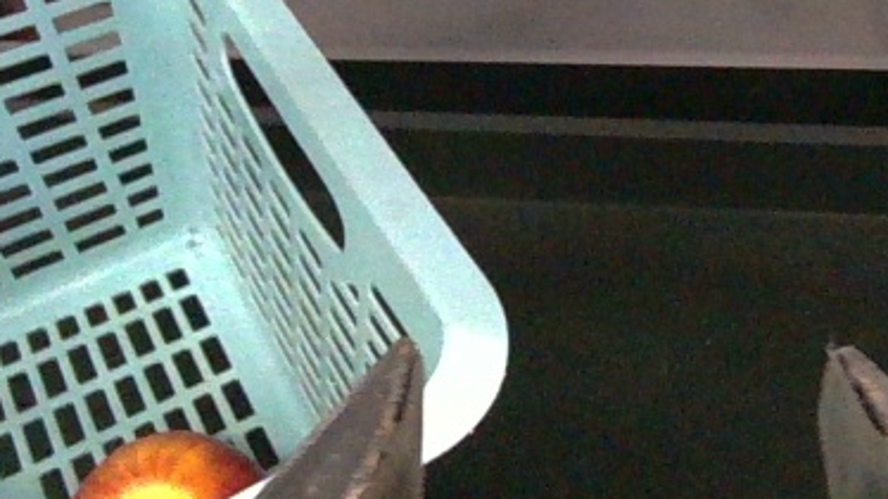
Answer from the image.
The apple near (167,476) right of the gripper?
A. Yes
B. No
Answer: B
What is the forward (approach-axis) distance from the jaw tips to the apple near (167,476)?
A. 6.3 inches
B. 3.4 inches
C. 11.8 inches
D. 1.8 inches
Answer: A
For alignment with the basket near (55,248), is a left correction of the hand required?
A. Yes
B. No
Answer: A
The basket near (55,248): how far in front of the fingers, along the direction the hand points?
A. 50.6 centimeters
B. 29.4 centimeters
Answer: B
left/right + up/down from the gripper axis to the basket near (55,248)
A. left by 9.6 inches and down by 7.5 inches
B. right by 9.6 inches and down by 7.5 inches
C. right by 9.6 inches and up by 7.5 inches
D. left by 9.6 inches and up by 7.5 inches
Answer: A
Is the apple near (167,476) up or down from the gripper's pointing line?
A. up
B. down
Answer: B
